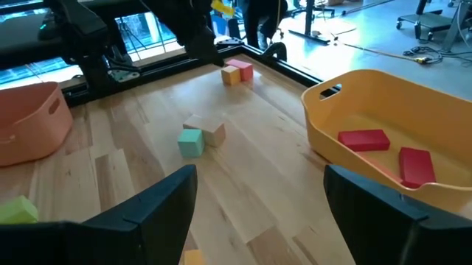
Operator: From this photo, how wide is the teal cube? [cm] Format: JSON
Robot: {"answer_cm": 3.7}
